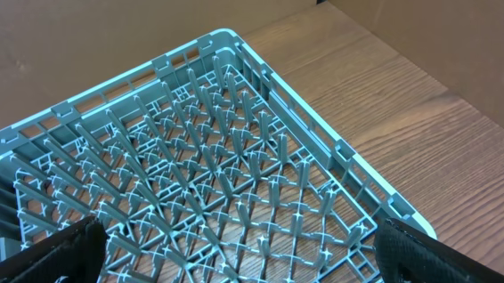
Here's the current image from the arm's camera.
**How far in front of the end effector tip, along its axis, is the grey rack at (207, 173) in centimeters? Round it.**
34 cm

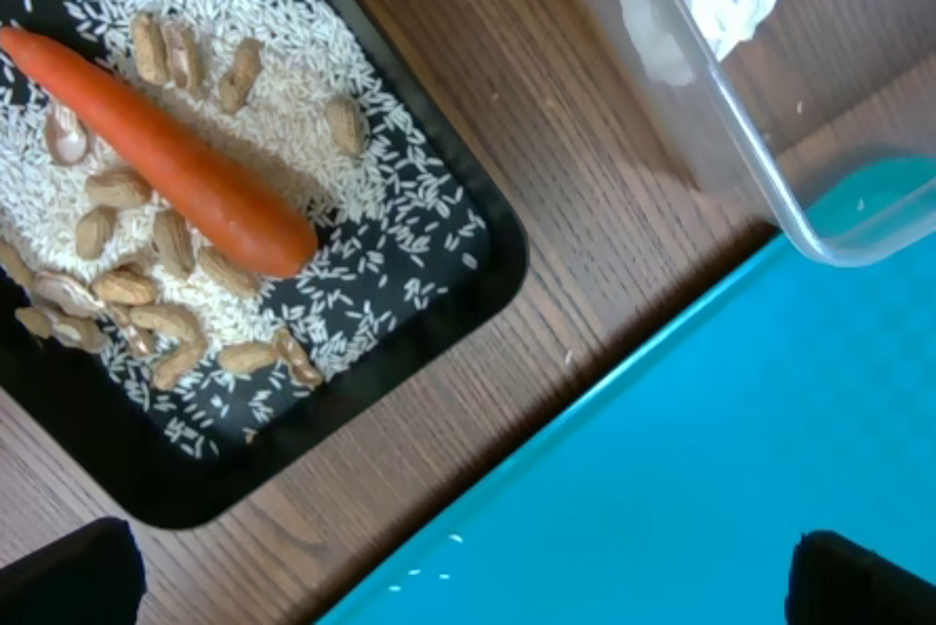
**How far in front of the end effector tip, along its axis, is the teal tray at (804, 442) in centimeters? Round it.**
18 cm

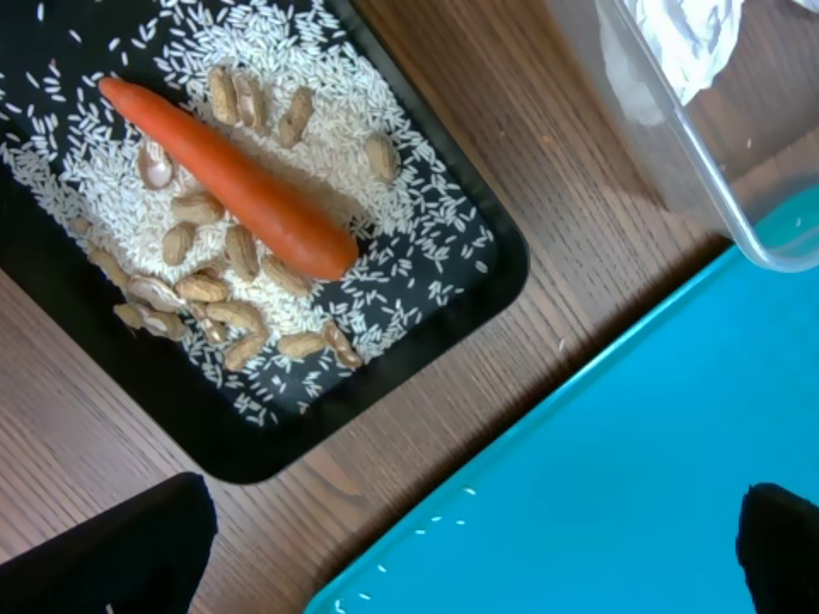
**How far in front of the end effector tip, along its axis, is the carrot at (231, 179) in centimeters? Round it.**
17 cm

